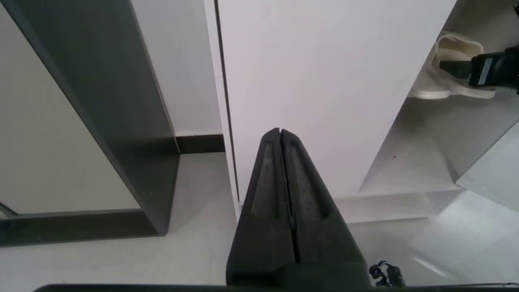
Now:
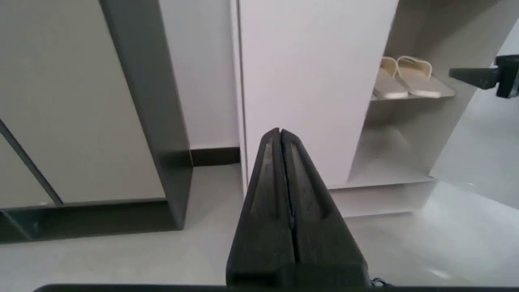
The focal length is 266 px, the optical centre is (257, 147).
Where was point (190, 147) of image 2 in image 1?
[175, 133]
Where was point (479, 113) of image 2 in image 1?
out of view
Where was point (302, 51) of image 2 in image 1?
[314, 39]
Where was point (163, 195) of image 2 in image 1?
[138, 205]
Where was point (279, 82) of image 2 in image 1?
[278, 81]
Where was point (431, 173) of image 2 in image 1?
[458, 182]
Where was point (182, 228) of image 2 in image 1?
[165, 232]
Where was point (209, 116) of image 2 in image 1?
[196, 99]
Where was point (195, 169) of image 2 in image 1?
[182, 157]
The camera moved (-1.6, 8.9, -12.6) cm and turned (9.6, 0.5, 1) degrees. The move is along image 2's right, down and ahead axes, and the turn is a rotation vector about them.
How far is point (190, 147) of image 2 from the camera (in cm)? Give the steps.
In image 1: (175, 133)
Lens distortion: small
Without the rotation = (175, 133) rotated by (-9.6, -0.5, -1) degrees = (172, 179)
Disparity in y = 179 - 147 = 32 px
Pixels from centre = 179 - 147 = 32 px
Depth = (focal length × move down - pixels from centre × move ahead) / disparity = (266 × 8.9 - 32 × (-12.6)) / 32 = (2367.4 - (-403.2)) / 32 = 2770.6 / 32 = 86.6 cm
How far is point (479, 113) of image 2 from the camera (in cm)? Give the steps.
In image 1: out of view, so can't triangulate
Depth by eye ≈ 51.3 cm
